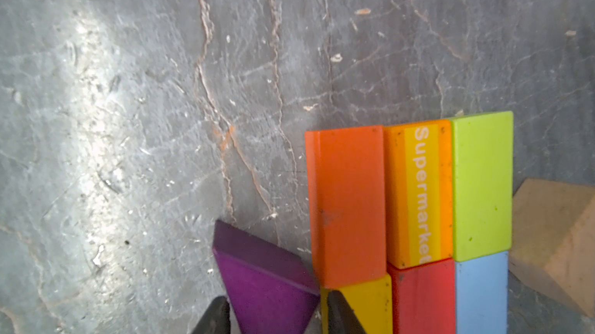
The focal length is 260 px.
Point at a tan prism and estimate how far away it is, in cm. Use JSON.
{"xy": [553, 243], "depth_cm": 11.0}
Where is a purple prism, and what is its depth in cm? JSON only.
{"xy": [264, 307], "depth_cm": 8.6}
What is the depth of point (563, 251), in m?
0.11
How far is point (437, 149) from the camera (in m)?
0.11
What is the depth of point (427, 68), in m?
0.12
